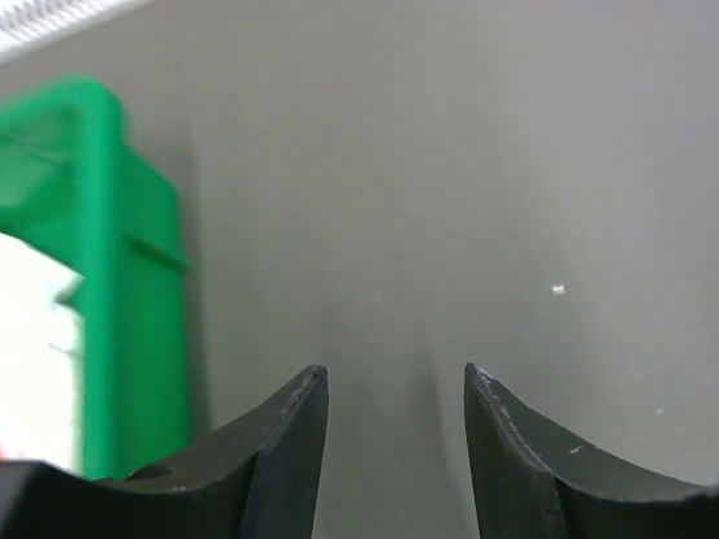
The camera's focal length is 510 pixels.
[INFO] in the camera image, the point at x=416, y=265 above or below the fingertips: above
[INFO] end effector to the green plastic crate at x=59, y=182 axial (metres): 0.107
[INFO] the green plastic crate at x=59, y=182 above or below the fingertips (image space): above
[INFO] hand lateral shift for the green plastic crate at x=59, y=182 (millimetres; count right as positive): -151
